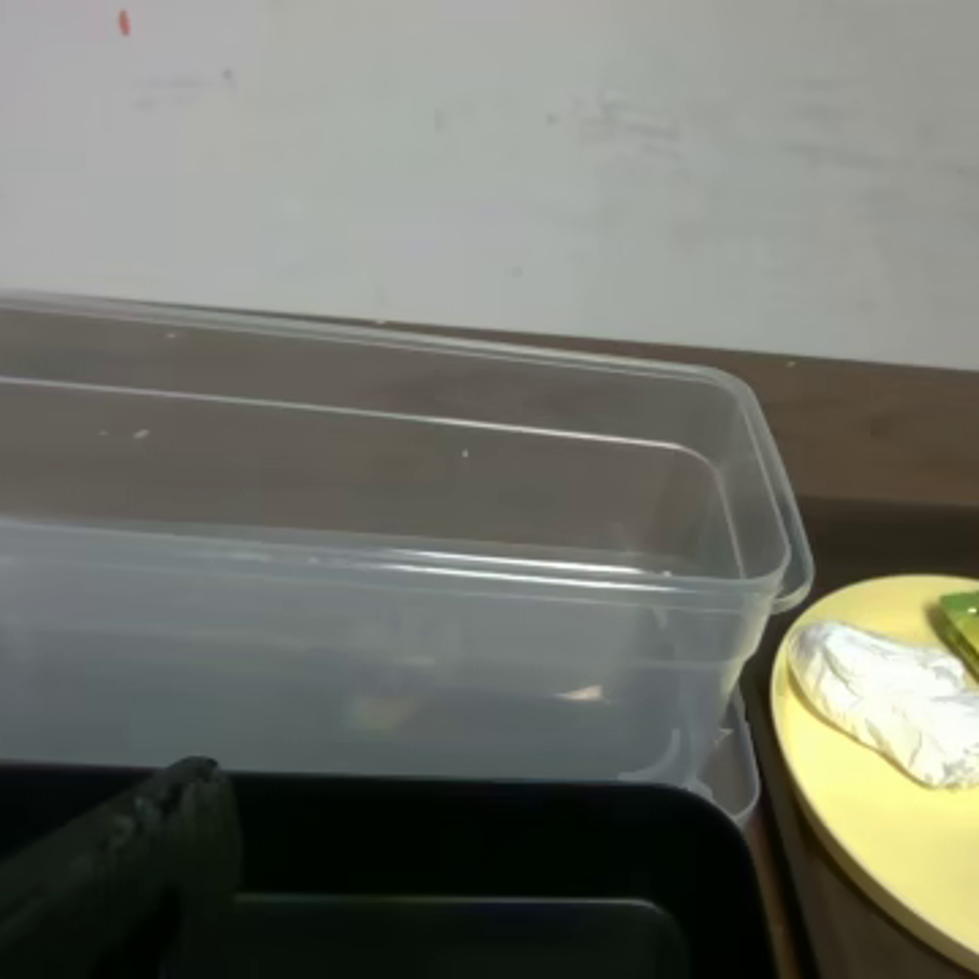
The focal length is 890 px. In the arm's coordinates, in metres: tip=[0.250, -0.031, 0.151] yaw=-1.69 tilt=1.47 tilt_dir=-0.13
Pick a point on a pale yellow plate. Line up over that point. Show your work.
Pale yellow plate: pixel (909, 833)
Spot straight below the gripper: below the image
Offset right in the image ≈ 0.122 m
Offset up in the image ≈ 0.123 m
Image right, in the arm's axes = (cos(yaw), sin(yaw)) = (cos(-1.69), sin(-1.69)) = (-0.119, -0.993)
Image up, in the arm's axes = (-sin(yaw), cos(yaw)) = (0.993, -0.119)
Move = offset right × image right + offset up × image up = 0.122 × (-0.119, -0.993) + 0.123 × (0.993, -0.119) = (0.108, -0.136) m
New position = tip + move = (0.250, -0.031) + (0.108, -0.136) = (0.358, -0.167) m
Distance to move = √(0.108² + (-0.136)²) = 0.174 m
Lined up to begin with (within 0.02 m)? 0.174 ≥ 0.02, so no
